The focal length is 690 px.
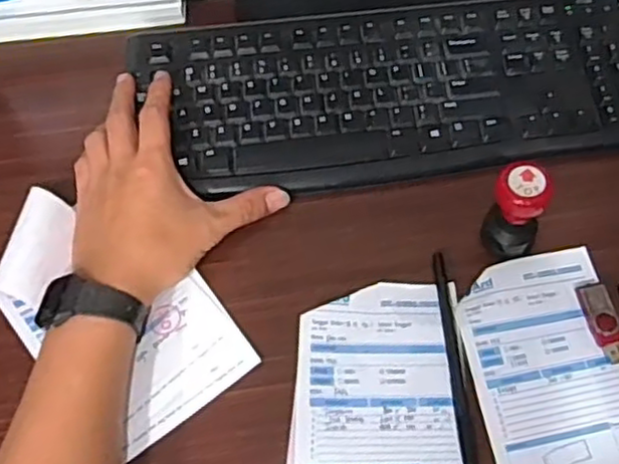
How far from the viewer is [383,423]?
0.429m

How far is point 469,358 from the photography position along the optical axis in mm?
437

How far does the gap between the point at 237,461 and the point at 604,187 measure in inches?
12.51

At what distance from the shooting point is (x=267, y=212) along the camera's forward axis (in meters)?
0.494

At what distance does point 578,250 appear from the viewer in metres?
0.472

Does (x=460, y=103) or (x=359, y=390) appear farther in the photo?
(x=460, y=103)

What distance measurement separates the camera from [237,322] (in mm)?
466

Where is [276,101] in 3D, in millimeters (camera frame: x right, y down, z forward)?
(-24, -101, 524)

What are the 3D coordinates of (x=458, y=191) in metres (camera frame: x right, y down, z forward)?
(0.108, -0.030, 0.487)

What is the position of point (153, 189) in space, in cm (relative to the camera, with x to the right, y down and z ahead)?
(-10.2, -3.0, 46.3)

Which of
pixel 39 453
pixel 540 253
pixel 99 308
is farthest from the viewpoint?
pixel 540 253

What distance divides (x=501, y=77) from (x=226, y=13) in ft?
0.817

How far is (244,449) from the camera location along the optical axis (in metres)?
0.429

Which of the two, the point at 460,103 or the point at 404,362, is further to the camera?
the point at 460,103

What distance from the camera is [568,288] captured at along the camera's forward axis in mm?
456

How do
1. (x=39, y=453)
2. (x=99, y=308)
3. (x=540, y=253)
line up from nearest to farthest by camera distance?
(x=39, y=453)
(x=99, y=308)
(x=540, y=253)

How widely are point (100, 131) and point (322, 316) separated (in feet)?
0.681

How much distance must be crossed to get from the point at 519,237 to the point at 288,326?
0.546 ft

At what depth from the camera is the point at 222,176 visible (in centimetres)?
50.4

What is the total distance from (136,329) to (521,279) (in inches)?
9.95

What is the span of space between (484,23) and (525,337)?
0.257 meters

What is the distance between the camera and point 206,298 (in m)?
0.475
